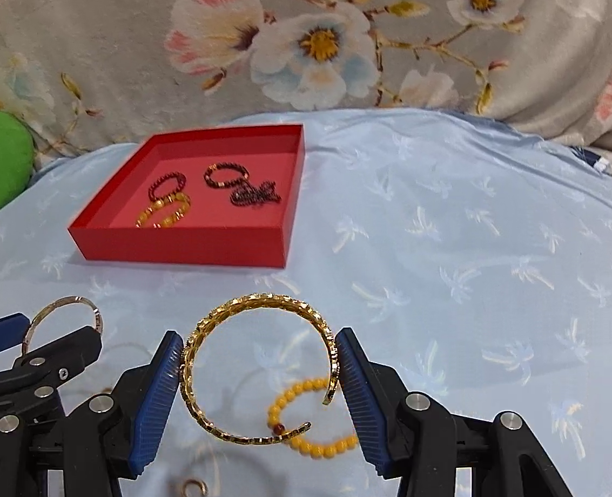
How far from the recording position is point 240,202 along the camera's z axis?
399 millimetres

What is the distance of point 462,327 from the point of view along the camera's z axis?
0.249m

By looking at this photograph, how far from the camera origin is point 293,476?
0.168 m

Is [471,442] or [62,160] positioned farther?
[62,160]

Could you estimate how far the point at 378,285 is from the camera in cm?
28.9

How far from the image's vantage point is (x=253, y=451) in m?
0.181

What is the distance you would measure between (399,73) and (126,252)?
21.24 inches

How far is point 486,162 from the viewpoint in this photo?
0.455 m

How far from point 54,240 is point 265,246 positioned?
304 mm

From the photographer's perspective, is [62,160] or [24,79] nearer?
[24,79]

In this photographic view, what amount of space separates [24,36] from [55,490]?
71.9 centimetres

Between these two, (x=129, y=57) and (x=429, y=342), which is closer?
(x=429, y=342)

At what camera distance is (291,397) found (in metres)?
0.209

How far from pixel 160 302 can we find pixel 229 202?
0.166 metres

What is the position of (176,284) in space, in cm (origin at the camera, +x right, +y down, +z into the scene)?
(-12.0, 3.4, 29.5)

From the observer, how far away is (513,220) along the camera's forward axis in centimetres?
36.0

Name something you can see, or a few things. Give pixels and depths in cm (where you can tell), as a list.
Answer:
- yellow bracelet [309, 419]
- blue cloth [474, 271]: 29.9 cm
- open gold cuff [258, 368]: 22.9 cm

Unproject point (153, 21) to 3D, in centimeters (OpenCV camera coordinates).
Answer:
(-23.9, -38.7, 42.3)
